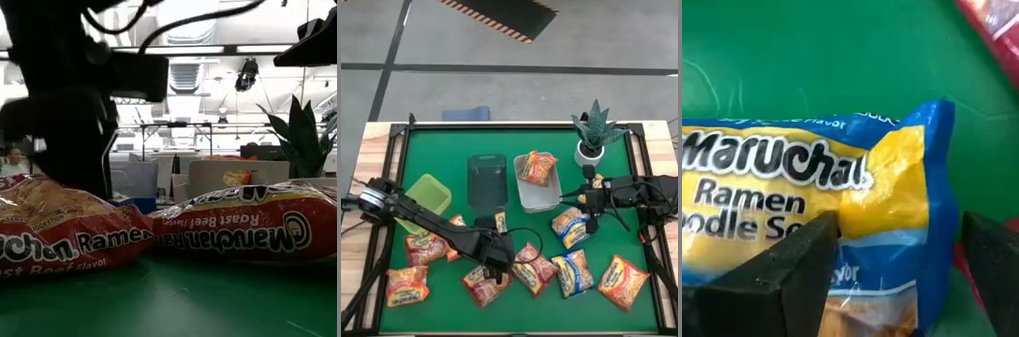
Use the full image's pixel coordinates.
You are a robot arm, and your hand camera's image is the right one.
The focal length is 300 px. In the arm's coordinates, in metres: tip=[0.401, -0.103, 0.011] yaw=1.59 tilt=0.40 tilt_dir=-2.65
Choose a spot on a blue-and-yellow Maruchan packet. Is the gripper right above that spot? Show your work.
Blue-and-yellow Maruchan packet: pixel (786, 187)
Where the gripper would land: (900, 224)
Error right in the image ≈ -0.035 m
Error up in the image ≈ 0.014 m
Image right, in the arm's axes = (cos(yaw), sin(yaw)) = (cos(1.59), sin(1.59)) = (-0.019, 1.000)
Image up, in the arm's axes = (-sin(yaw), cos(yaw)) = (-1.000, -0.019)
Move = error right * image right + error up * image up = -0.035 * (-0.019, 1.000) + 0.014 * (-1.000, -0.019) = (-0.013, -0.035) m
New position = tip + move = (0.401, -0.103) + (-0.013, -0.035) = (0.388, -0.138) m
Distance to move = sqrt((-0.013)^2 + (-0.035)^2) = 0.037 m
Lined up (within 0.02 m)? 0.037 >= 0.02, so no
